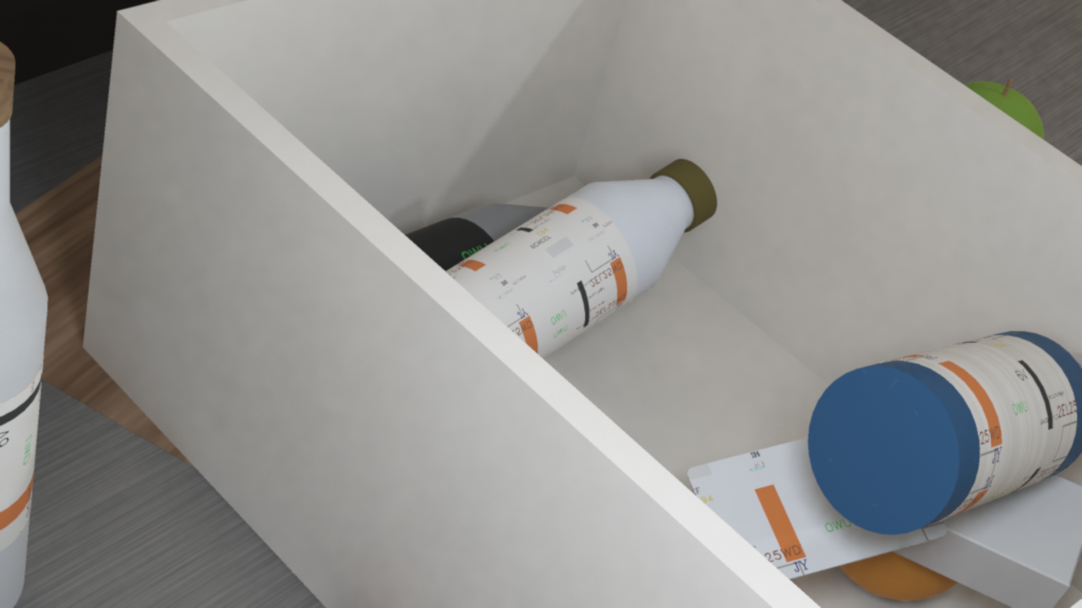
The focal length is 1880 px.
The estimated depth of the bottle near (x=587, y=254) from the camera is 30 inches.
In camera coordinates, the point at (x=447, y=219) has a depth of 33 inches.
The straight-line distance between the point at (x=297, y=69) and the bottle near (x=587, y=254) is 6 inches.
